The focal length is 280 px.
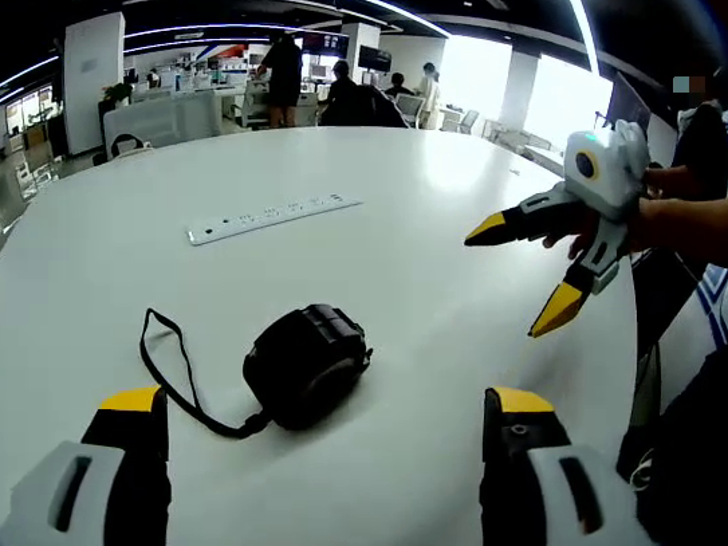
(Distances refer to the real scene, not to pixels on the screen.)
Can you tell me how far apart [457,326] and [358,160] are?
1.867ft

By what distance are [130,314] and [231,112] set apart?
352.6cm

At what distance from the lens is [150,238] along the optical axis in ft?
1.08

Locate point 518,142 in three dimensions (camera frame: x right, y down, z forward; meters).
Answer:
(2.968, -2.389, 4.357)

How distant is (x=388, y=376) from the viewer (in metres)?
0.25

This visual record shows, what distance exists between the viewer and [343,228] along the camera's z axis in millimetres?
431

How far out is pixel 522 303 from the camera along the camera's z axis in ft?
1.20

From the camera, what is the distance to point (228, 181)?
0.50 m

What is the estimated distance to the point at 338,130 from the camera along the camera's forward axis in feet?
3.33

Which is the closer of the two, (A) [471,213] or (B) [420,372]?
(B) [420,372]

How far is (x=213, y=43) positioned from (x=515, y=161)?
6.45 metres

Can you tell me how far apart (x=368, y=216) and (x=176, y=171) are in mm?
463

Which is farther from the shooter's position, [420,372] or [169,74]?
[169,74]

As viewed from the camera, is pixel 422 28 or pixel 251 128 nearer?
pixel 251 128

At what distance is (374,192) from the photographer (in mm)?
560

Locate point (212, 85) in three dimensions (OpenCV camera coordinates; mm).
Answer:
(-2587, -3299, 3622)

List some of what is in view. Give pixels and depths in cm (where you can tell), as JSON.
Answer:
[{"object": "white table", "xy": [456, 165], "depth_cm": 89.5}, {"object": "window", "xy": [562, 98]}, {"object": "tape measure", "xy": [306, 364], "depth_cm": 15.8}]

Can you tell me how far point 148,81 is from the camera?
121.11 inches
